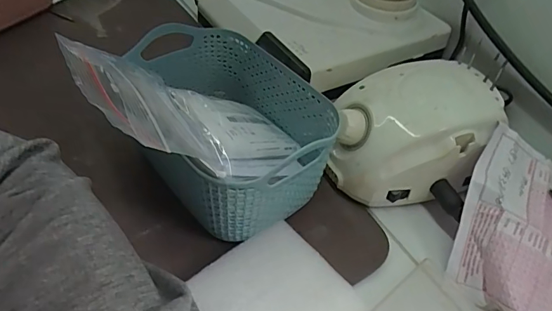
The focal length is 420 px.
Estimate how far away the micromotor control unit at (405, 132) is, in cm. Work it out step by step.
Opposite edges: (340, 121), (508, 121)
Real span: about 14.3 cm
Span in pixels = 508 - 340 = 168 px
Depth = focal length * real span / span in pixels = 420 * 14.3 / 168 = 35.8 cm
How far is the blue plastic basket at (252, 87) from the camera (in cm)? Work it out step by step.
Opposite edges: (140, 39), (305, 204)
Real span: about 18.5 cm
Span in pixels = sqrt((305 - 140)^2 + (204 - 39)^2) = 233 px
Depth = focal length * real span / span in pixels = 420 * 18.5 / 233 = 33.3 cm
